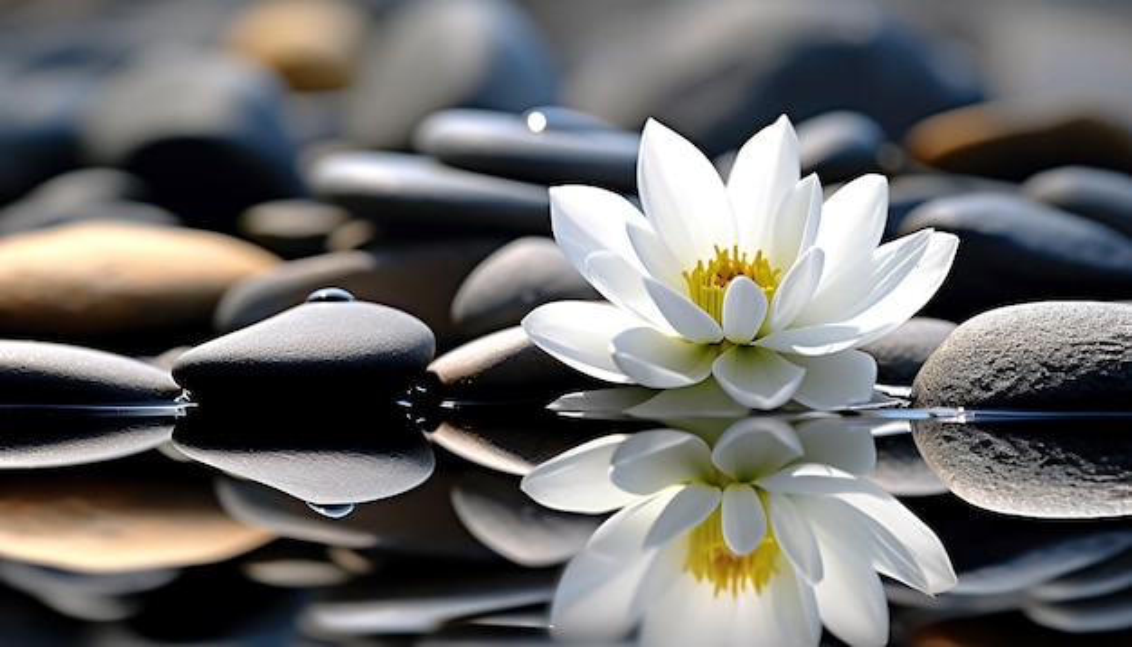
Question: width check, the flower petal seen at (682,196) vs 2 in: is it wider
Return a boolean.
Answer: false

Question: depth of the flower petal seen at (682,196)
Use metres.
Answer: 0.637 m

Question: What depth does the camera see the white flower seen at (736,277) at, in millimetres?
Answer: 605 mm

